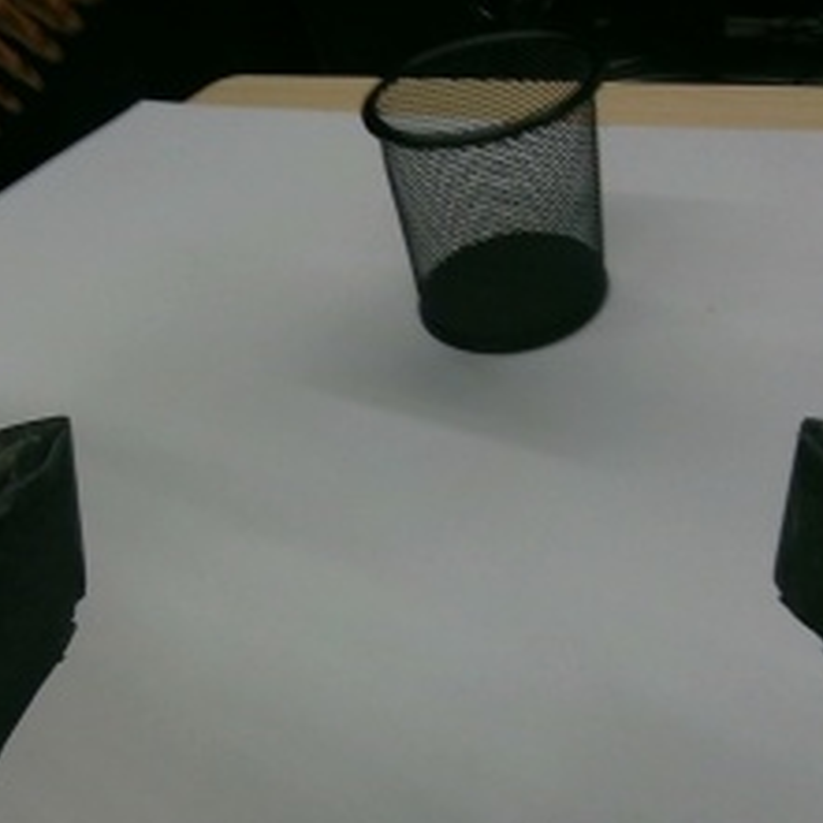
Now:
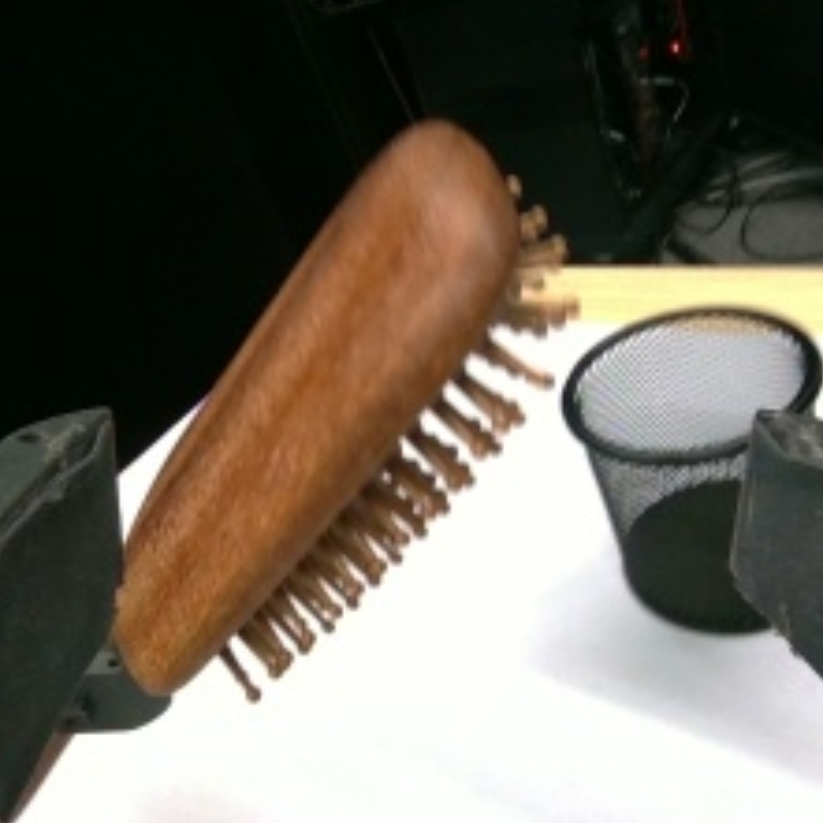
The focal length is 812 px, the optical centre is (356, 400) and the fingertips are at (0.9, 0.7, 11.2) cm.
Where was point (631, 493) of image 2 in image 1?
[420, 191]
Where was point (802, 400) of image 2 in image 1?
[585, 93]
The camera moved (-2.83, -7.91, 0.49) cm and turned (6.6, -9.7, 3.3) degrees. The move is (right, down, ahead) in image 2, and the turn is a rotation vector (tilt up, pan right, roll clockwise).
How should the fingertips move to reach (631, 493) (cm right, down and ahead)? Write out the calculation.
Match in image 1: (420, 191)
Lens distortion: small
Corrected for the turn = (420, 191) rotated by (-6.6, 9.7, -3.3) degrees = (549, 277)
Shift in y = 277 - 493 = -216 px
Pixels from centre = 277 - 400 = -123 px
Depth = (focal length * move down - pixels from centre * move ahead) / shift = (812 * (-7.91) - (-123) * 0.49) / (-216) = (-6422.92 - (-60.27)) / (-216) = -6362.65 / (-216) = 29.5 cm
Right of the camera = (x - centre x) * depth / focal length = (631 - 356) * 29.5 / 812 = 10.0 cm
Down from the camera = (y - centre y) * depth / focal length = (493 - 400) * 29.5 / 812 = 3.4 cm
Offset = (right, down, depth) - fingertips = (10.0, 3.4, 29.5) - (0.9, 0.7, 11.2) = (9.1, 2.7, 18.3) cm
Between the fingers? no
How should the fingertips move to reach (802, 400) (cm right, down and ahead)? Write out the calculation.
Match in image 1: (585, 93)
Lens distortion: small
Corrected for the turn = (585, 93) rotated by (-6.6, 9.7, -3.3) degrees = (714, 164)
Shift in y = 164 - 400 = -236 px
Pixels from centre = 164 - 400 = -236 px
Depth = (focal length * move down - pixels from centre * move ahead) / shift = (812 * (-7.91) - (-236) * 0.49) / (-236) = (-6422.92 - (-115.64)) / (-236) = -6307.28 / (-236) = 26.7 cm
Right of the camera = (x - centre x) * depth / focal length = (802 - 356) * 26.7 / 812 = 14.7 cm
Down from the camera = (y - centre y) * depth / focal length = (400 - 400) * 26.7 / 812 = 0.0 cm
Offset = (right, down, depth) - fingertips = (14.7, 0.0, 26.7) - (0.9, 0.7, 11.2) = (13.8, -0.7, 15.5) cm
Between the fingers? no
